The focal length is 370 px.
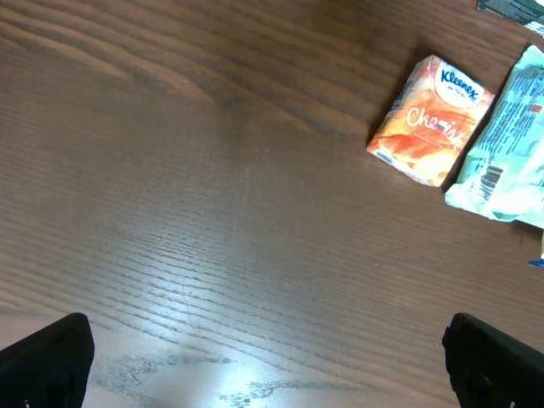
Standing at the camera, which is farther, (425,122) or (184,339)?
(184,339)

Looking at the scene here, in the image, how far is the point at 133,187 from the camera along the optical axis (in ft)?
0.864

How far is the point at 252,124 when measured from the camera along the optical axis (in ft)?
0.870

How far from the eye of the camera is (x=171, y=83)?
25.9 cm

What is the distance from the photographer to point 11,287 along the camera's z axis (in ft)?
0.864

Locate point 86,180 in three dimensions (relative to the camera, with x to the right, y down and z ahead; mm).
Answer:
(-133, -17, 260)

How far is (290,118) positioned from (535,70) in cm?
17.7

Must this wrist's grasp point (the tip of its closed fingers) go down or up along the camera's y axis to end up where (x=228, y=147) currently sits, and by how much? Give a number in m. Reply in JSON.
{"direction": "up", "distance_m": 0.074}

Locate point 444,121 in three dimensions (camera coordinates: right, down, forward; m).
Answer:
(0.113, -0.054, 0.243)

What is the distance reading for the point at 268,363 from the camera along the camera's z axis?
0.928 feet

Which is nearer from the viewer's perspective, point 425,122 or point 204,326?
point 425,122

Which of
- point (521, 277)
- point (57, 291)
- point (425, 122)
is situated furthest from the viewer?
point (521, 277)

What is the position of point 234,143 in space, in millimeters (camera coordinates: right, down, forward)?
(-28, -44, 266)

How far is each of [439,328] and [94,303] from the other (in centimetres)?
26.5

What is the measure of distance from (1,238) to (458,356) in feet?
0.968

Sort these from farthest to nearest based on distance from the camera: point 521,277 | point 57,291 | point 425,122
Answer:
point 521,277, point 57,291, point 425,122

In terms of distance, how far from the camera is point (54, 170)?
258 mm

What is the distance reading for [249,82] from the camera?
0.262m

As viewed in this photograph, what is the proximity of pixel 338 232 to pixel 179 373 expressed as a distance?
0.162 metres

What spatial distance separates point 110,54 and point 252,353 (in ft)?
0.790

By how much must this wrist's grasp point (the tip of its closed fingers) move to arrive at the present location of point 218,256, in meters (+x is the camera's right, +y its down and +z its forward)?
(-0.037, 0.005, 0.177)

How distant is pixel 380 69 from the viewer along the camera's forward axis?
0.268m

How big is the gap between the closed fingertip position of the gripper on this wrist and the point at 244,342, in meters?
0.199

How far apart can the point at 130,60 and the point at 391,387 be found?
316 mm

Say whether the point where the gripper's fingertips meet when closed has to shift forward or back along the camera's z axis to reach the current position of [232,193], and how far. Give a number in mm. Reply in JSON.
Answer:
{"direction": "forward", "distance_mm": 174}

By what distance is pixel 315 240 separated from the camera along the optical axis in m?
0.277

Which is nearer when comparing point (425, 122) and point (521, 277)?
point (425, 122)
